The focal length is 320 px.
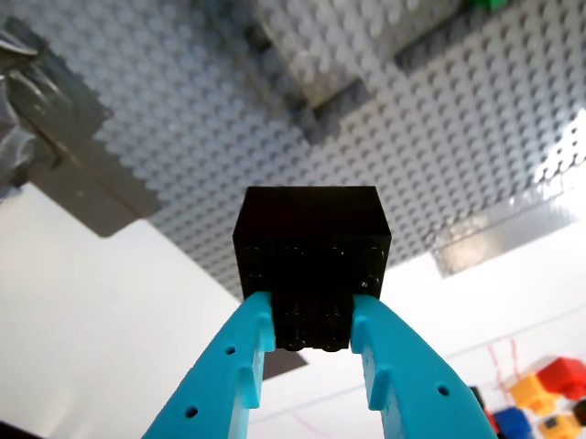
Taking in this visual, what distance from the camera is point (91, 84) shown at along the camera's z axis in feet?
0.411

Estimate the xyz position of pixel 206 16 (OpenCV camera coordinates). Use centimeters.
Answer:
(-3.3, -7.1, 11.4)

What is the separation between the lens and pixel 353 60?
0.124 meters

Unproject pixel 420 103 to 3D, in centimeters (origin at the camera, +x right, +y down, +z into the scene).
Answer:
(5.0, -4.7, 13.3)

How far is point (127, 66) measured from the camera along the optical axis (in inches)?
4.82

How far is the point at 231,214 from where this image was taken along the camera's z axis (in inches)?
6.53

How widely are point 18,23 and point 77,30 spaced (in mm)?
20

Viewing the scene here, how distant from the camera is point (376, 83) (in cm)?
12.8

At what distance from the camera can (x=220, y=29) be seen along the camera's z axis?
11.7 centimetres

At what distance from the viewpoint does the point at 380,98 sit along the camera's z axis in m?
0.131

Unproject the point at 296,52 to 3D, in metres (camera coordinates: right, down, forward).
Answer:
(-0.002, -0.062, 0.122)

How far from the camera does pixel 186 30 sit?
4.56 inches

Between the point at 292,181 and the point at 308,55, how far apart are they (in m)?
0.055

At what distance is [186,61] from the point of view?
0.122m
